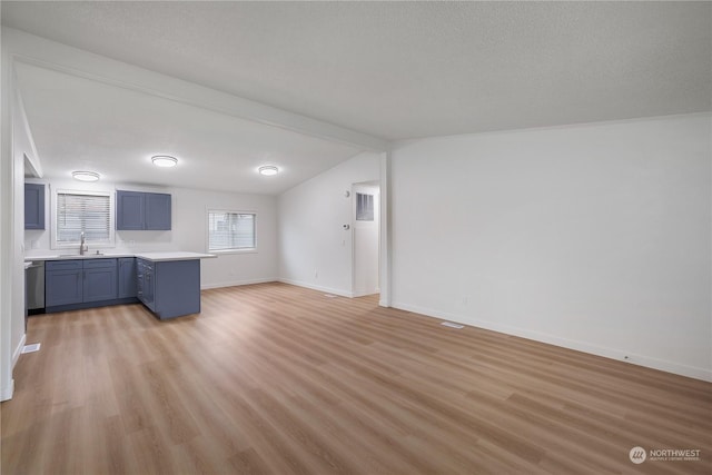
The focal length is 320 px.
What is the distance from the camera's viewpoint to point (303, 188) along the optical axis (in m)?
7.35

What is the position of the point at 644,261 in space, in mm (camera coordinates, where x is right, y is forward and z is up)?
(2754, 3088, -234)

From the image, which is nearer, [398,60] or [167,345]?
[398,60]

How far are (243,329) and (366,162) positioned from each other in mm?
3480

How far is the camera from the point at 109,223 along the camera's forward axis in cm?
607

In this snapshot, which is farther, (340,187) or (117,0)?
(340,187)

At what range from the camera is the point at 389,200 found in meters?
5.35

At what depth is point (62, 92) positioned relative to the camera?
313cm

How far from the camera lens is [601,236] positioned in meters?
3.30

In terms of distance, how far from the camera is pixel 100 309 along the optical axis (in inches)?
207

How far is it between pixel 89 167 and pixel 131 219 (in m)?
1.18

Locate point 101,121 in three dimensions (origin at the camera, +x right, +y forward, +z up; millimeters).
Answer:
(-2945, 3750, 1341)

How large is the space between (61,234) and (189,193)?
2.23m

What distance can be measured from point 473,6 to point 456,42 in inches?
13.8

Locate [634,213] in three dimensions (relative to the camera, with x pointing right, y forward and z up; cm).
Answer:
(269, 312, 24)

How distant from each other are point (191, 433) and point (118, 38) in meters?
2.83

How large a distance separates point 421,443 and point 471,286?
108 inches

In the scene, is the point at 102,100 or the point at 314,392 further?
the point at 102,100

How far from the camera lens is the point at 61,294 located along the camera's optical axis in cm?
500

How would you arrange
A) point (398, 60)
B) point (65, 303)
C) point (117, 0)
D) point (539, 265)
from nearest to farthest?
1. point (117, 0)
2. point (398, 60)
3. point (539, 265)
4. point (65, 303)

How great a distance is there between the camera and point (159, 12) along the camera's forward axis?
6.82 ft

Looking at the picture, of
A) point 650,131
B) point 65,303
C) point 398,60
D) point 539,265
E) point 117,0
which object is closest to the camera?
point 117,0

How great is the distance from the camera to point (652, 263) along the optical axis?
3.05m
